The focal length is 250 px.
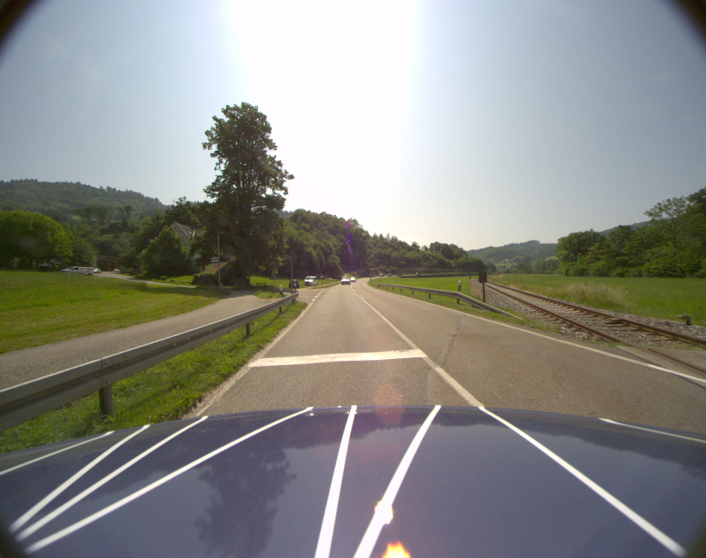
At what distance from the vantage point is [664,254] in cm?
5002

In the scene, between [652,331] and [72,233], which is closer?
[652,331]

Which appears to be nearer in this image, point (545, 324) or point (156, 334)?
point (156, 334)

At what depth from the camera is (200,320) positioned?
9.80 meters

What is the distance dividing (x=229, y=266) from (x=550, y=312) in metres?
40.5

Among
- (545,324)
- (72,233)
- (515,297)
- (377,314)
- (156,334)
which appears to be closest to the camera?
(156,334)

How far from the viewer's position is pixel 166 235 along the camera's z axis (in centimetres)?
5675

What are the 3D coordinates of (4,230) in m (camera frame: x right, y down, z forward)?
(-64.25, -9.44, 45.56)

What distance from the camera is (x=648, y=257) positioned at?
51.4 m

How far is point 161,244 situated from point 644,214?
346 feet

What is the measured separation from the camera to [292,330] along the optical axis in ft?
27.6

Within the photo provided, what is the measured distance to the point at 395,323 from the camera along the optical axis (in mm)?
8877

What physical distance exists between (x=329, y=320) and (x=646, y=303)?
20537 millimetres

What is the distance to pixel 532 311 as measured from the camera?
12.1 meters

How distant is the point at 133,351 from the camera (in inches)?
212

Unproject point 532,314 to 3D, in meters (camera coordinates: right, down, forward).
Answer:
(7.94, 1.45, 11.02)

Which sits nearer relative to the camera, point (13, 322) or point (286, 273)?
point (13, 322)

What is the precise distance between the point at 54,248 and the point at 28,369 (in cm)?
7201

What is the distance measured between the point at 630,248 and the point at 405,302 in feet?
260

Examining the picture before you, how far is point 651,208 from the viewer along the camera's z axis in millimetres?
51740

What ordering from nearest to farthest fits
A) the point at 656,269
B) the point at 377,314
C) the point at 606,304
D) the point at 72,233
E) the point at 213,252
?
1. the point at 377,314
2. the point at 606,304
3. the point at 213,252
4. the point at 656,269
5. the point at 72,233

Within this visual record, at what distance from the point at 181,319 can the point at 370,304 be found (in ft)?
31.2

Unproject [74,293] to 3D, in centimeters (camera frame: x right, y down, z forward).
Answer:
(-1516, 60, 1342)
